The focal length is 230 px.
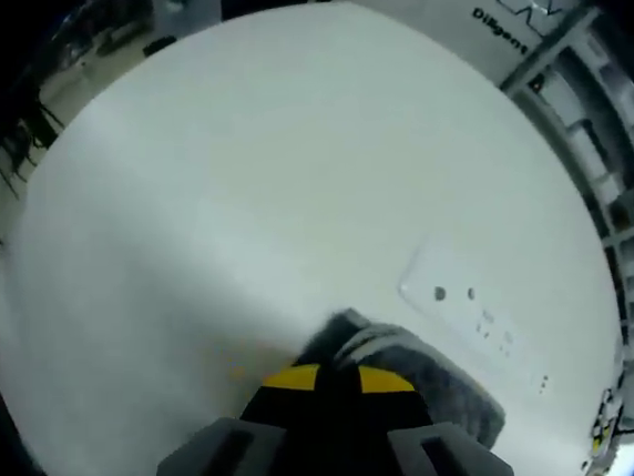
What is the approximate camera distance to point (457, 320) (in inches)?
6.04

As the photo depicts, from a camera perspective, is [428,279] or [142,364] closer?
[142,364]

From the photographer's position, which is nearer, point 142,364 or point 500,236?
point 142,364

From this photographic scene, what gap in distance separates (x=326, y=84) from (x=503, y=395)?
0.37 meters

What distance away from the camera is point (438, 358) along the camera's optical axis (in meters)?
0.12

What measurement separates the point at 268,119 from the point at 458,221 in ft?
0.62

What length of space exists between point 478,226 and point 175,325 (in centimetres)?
26.2

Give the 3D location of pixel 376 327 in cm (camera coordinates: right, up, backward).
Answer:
(3.7, -5.5, -13.5)

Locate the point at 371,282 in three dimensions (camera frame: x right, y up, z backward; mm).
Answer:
(37, -29, -152)

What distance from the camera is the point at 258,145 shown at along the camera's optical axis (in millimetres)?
174

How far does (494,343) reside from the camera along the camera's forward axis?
0.15 meters

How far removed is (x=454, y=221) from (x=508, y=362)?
0.15 meters

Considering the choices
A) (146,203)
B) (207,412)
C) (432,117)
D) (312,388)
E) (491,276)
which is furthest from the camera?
(432,117)

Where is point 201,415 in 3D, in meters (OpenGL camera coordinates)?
(-0.077, -0.110, -0.105)

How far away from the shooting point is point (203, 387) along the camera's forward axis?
11.2cm

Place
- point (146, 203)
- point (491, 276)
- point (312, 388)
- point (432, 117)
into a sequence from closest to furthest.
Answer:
point (312, 388) → point (146, 203) → point (491, 276) → point (432, 117)

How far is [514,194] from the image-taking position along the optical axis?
8.81 inches

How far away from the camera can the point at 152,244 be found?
136 millimetres

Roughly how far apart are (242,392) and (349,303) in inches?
3.54

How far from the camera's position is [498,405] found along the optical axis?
0.405ft

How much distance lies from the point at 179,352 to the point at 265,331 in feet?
0.20

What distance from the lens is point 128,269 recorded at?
126 mm

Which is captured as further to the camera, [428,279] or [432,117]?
[432,117]
